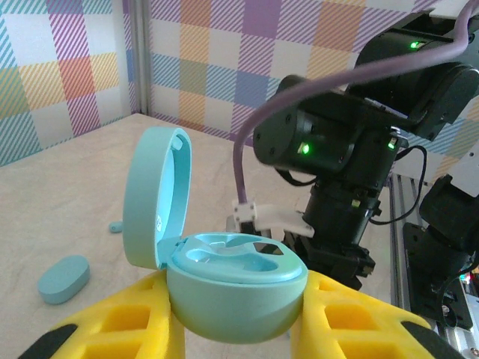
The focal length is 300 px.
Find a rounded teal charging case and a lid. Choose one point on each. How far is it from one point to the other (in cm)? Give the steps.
Rounded teal charging case: at (235, 293), depth ≈ 6.8 cm
Lid: at (157, 192), depth ≈ 7.9 cm
Gap across the image ≈ 3.1 cm
Depth gap = 7.9 - 6.8 = 1.1 cm
Straight-line distance = √(gap across the image² + depth gap²) = √(3.1² + 1.1²) = 3.3 cm
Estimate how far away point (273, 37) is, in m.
0.69
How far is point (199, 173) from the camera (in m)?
0.61
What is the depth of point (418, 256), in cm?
43.9
